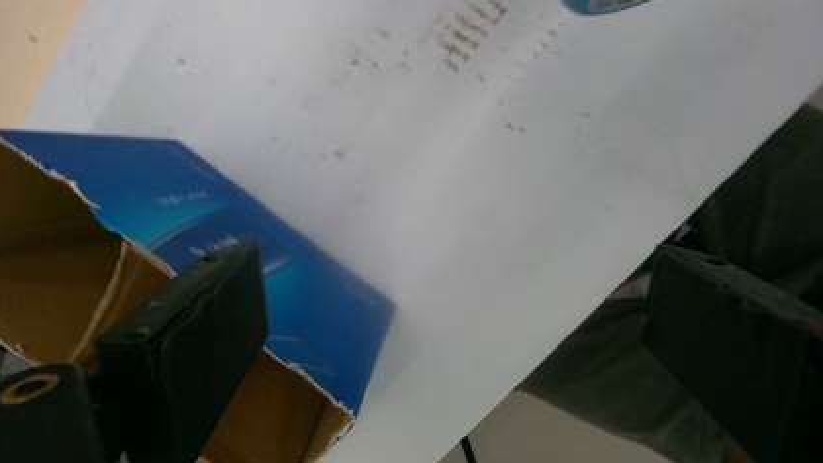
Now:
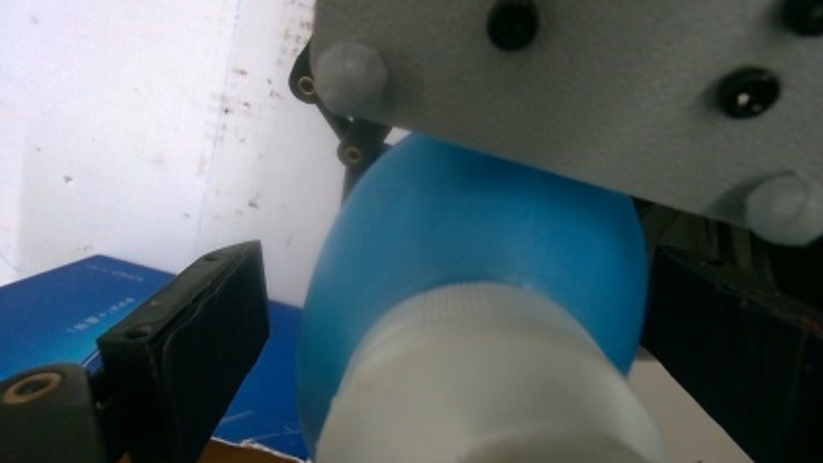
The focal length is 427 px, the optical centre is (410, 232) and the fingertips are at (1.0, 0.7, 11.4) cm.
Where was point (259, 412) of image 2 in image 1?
[304, 341]
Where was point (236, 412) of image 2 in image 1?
[283, 336]
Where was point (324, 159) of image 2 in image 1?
[421, 141]
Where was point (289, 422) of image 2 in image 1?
[327, 362]
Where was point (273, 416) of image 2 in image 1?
[315, 350]
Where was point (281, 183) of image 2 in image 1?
[374, 146]
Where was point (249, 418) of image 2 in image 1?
[295, 345]
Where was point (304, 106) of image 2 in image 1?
[426, 89]
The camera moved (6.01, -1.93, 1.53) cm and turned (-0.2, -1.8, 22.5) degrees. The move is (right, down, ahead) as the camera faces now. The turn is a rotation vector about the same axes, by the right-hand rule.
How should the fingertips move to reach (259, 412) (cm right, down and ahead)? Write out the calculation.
Match in image 1: (304, 341)
Lens distortion: small
Corrected for the turn = (304, 341) rotated by (0.2, 1.8, -22.5) degrees = (367, 368)
Shift in x = 367 - 259 = 108 px
Pixels from centre = 367 - 410 = -43 px
Depth = (focal length * move right - pixels from centre * move ahead) / shift = (427 * 6.01 - (-43) * 1.53) / 108 = (2566.27 - (-65.79)) / 108 = 2632.06 / 108 = 24.4 cm
Right of the camera = (x - centre x) * depth / focal length = (259 - 410) * 24.4 / 427 = -8.6 cm
Down from the camera = (y - centre y) * depth / focal length = (412 - 232) * 24.4 / 427 = 10.3 cm
Offset = (right, down, depth) - fingertips = (-8.6, 10.3, 24.4) - (1.0, 0.7, 11.4) = (-9.6, 9.6, 13.0) cm
Between the fingers? no
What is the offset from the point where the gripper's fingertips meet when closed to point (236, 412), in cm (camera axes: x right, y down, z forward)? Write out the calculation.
Match in image 1: (283, 336)
Lens distortion: small
Corrected for the turn = (283, 336) rotated by (0.2, 1.8, -22.5) degrees = (346, 371)
Shift in x = 346 - 236 = 110 px
Pixels from centre = 346 - 410 = -64 px
Depth = (focal length * move right - pixels from centre * move ahead) / shift = (427 * 6.01 - (-64) * 1.53) / 110 = (2566.27 - (-97.92)) / 110 = 2664.19 / 110 = 24.2 cm
Right of the camera ~ -10.0 cm
Down from the camera ~ 10.4 cm
Offset = (right, down, depth) - fingertips = (-10.0, 10.4, 24.2) - (1.0, 0.7, 11.4) = (-11.0, 9.7, 12.8) cm
Between the fingers? no
